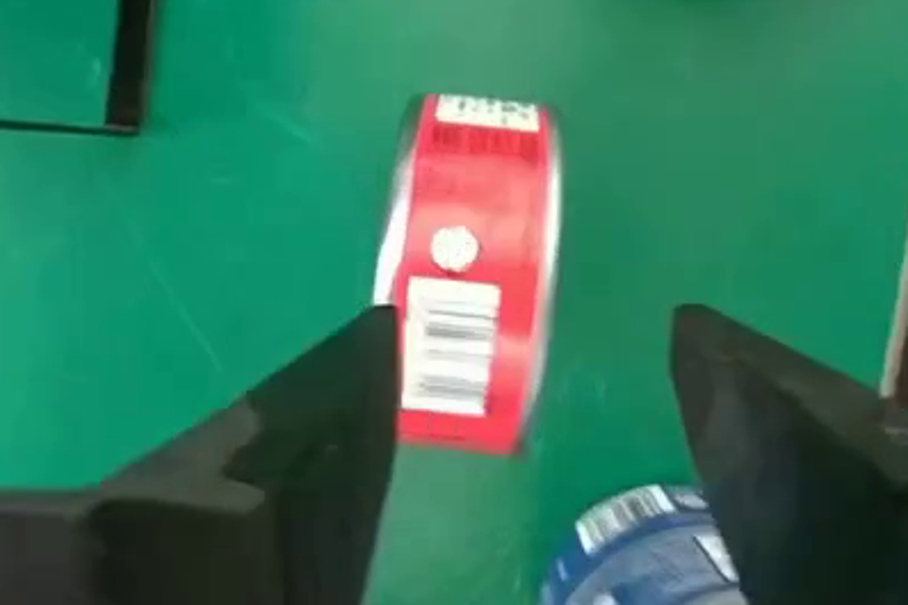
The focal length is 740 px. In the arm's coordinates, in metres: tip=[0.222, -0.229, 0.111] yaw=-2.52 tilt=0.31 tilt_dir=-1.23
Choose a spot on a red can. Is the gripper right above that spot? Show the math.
Red can: at (471, 272)
Spot straight below the gripper: (512, 299)
Gap right in the picture ~ -0.007 m
Gap up in the picture ~ 0.005 m
Picture right, in the arm's axes = (cos(yaw), sin(yaw)) = (cos(-2.52), sin(-2.52)) = (-0.813, -0.582)
Picture up, in the arm's axes = (-sin(yaw), cos(yaw)) = (0.582, -0.813)
Move = gap right * picture right + gap up * picture up = -0.007 * (-0.813, -0.582) + 0.005 * (0.582, -0.813) = (0.009, 0.000) m
New position = tip + move = (0.222, -0.229) + (0.009, 0.000) = (0.231, -0.229) m
Length of the move = sqrt(0.009**2 + 0.000**2) = 0.009 m
Lined up (within 0.02 m)? 0.009 < 0.02, so yes
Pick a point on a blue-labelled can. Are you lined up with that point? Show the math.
Blue-labelled can: at (649, 553)
Spot straight below the gripper: (512, 299)
Gap right in the picture ~ 0.043 m
Gap up in the picture ~ -0.077 m
Picture right, in the arm's axes = (cos(yaw), sin(yaw)) = (cos(-2.52), sin(-2.52)) = (-0.813, -0.582)
Picture up, in the arm's axes = (-sin(yaw), cos(yaw)) = (0.582, -0.813)
Move = gap right * picture right + gap up * picture up = 0.043 * (-0.813, -0.582) + (-0.077) * (0.582, -0.813) = (-0.080, 0.038) m
New position = tip + move = (0.222, -0.229) + (-0.080, 0.038) = (0.142, -0.191) m
Length of the move = sqrt((-0.080)**2 + 0.038**2) = 0.089 m
Lined up (within 0.02 m)? 0.089 >= 0.02, so no
